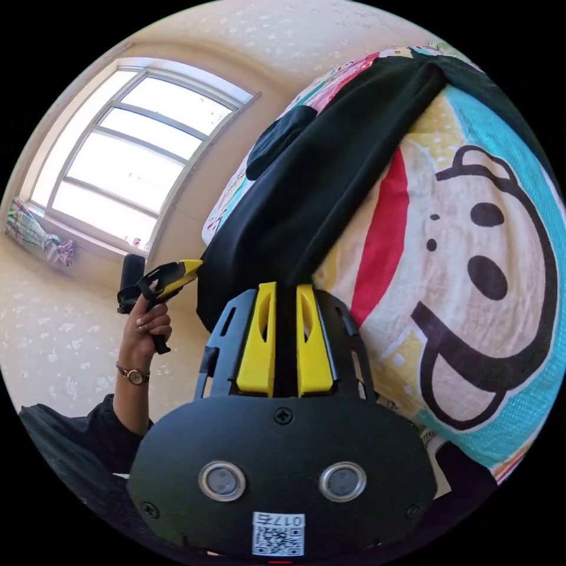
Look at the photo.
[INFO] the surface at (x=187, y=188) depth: 37.4 inches
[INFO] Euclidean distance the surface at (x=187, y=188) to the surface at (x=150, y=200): 13.9 inches
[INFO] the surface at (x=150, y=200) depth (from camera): 36.7 inches
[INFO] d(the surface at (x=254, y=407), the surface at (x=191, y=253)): 53.6 inches
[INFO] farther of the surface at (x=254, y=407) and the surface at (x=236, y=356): the surface at (x=236, y=356)
